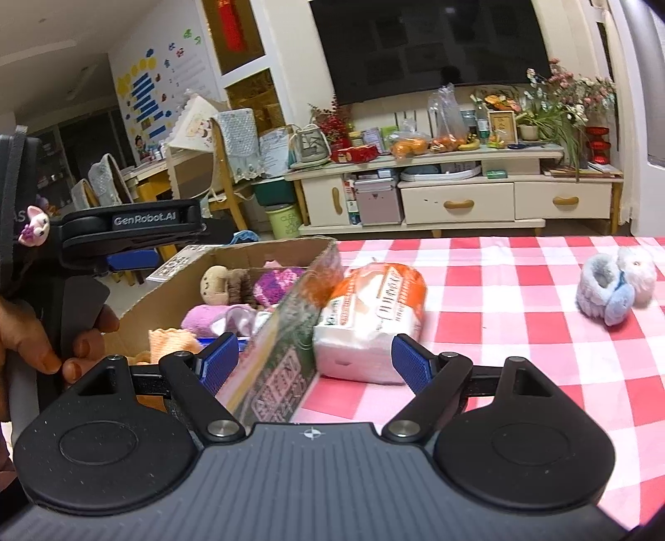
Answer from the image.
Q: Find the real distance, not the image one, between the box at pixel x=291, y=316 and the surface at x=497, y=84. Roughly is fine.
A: Around 1.5 metres.
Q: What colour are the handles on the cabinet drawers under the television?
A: The drawer handles are a tan or light brown colour.
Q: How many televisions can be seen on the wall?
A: There is one television on the wall.
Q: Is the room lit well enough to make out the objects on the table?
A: Yes, the light is good enough to see the objects on the table clearly.
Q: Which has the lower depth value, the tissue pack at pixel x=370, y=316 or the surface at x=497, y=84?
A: The tissue pack at pixel x=370, y=316.
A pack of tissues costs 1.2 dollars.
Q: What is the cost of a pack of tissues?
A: A pack of tissues costs 1.2 dollars.
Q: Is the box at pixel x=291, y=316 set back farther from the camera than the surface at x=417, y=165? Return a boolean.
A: False
